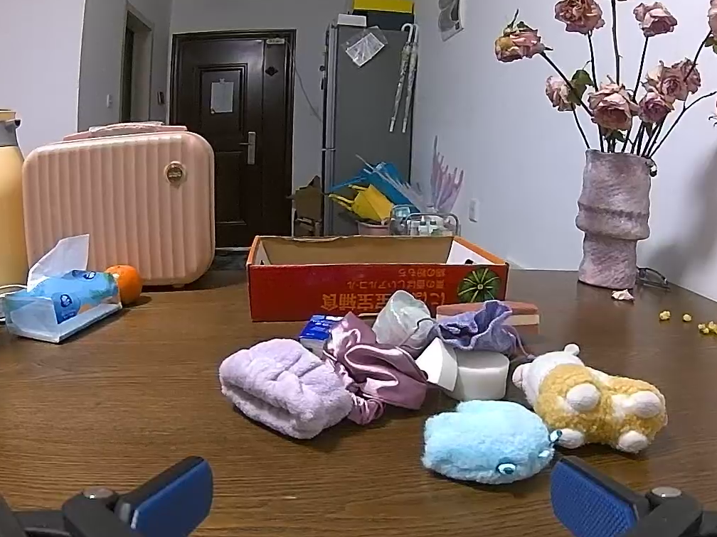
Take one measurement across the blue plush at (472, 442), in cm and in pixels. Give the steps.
True size ≈ 8.7 cm
Opposite edges: (423, 442), (553, 442)
Apparent size = 553 - 423 = 130 px
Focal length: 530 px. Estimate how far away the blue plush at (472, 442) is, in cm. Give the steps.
Distance = focal length * true size / apparent size = 530 * 8.7 / 130 = 35.5 cm
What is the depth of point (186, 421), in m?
0.395
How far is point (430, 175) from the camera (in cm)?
283.9
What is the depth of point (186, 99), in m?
4.432
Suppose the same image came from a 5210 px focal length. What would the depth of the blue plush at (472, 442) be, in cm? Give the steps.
Distance = focal length * true size / apparent size = 5210 * 8.7 / 130 = 348.7 cm
